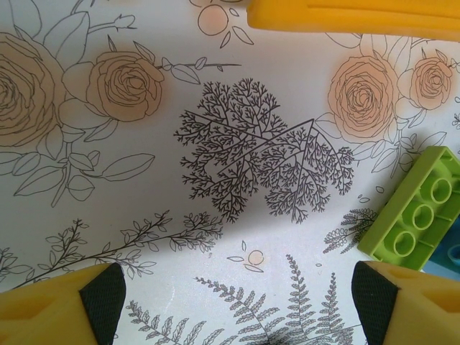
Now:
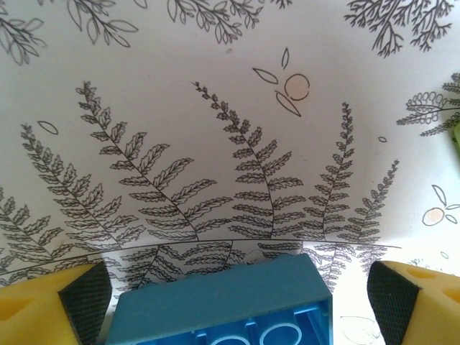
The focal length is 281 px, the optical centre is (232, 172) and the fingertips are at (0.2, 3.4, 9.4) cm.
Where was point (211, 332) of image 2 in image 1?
out of view
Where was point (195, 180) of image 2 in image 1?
[210, 332]
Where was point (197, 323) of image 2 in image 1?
out of view
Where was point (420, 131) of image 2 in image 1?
[339, 251]
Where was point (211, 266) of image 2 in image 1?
out of view
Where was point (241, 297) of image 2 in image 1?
out of view
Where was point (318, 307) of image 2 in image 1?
out of view
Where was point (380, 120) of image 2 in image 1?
[312, 255]
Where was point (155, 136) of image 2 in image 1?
[178, 316]
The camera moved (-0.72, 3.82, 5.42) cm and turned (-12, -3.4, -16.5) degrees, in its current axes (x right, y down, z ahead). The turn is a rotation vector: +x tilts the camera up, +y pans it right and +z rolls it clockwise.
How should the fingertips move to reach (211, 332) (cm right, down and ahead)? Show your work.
In image 1: out of view, so can't triangulate
Estimated depth ≈ 8.3 cm
Right of the camera = (x - centre x) × depth / focal length = (211 - 232) × 8.3 / 281 = -0.6 cm
Down from the camera = (y - centre y) × depth / focal length = (332 - 172) × 8.3 / 281 = 4.7 cm
From the fingertips = (right, down, depth) - fingertips = (-0.6, 4.7, 8.3) - (0.2, 3.4, 9.4) = (-0.8, 1.3, -1.1) cm
Between the fingers? yes
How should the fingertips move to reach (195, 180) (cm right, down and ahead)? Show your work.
In image 1: (210, 332)
Lens distortion: small
With the camera's turn undone = (210, 332) rotated by (12, 3.4, 16.5) degrees = (195, 252)
Parallax in y = 252 - 180 = 72 px
Pixels from centre = 252 - 172 = 80 px
Depth = (focal length × move down - pixels from centre × move ahead) / parallax = (281 × 3.82 - 80 × 5.42) / 72 = (1073.42 - 433.6) / 72 = 639.82 / 72 = 8.9 cm
Right of the camera = (x - centre x) × depth / focal length = (195 - 232) × 8.9 / 281 = -1.2 cm
Down from the camera = (y - centre y) × depth / focal length = (180 - 172) × 8.9 / 281 = 0.3 cm
From the fingertips = (right, down, depth) - fingertips = (-1.2, 0.3, 8.9) - (0.2, 3.4, 9.4) = (-1.4, -3.1, -0.5) cm
Between the fingers? no
